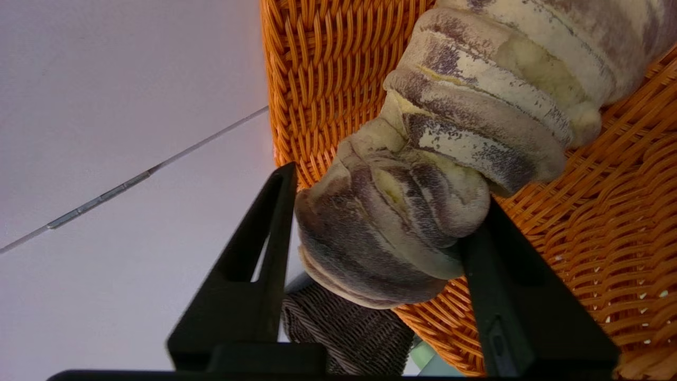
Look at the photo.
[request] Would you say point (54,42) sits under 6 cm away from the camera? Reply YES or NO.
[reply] NO
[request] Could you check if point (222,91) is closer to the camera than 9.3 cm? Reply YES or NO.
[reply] NO
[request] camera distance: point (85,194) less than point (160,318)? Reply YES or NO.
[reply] YES
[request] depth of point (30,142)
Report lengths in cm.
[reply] 14.3 cm
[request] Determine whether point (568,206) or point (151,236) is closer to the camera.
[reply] point (568,206)
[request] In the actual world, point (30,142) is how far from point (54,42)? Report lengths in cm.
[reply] 4.9 cm
